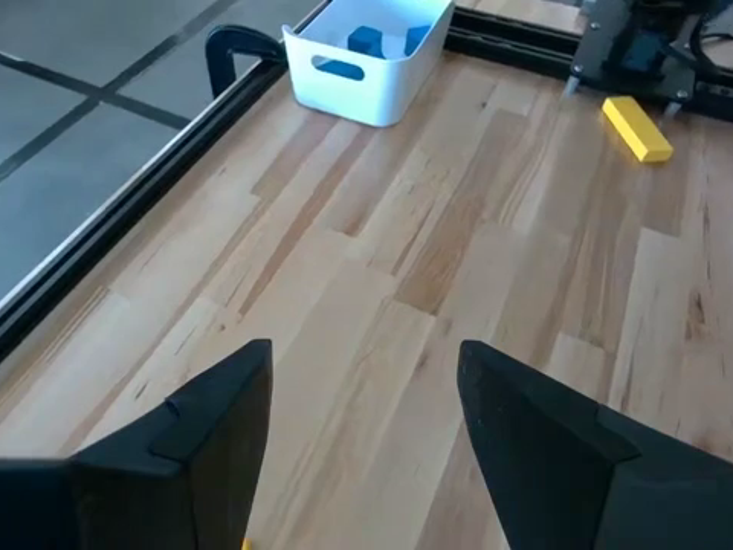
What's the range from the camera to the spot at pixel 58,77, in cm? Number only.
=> 204.0
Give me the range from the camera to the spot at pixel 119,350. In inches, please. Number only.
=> 14.1
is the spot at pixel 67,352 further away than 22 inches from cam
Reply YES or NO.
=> NO
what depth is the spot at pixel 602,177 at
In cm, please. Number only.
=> 49.7
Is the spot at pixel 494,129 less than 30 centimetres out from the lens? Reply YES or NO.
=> NO
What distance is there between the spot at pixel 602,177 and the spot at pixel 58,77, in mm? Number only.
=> 2326
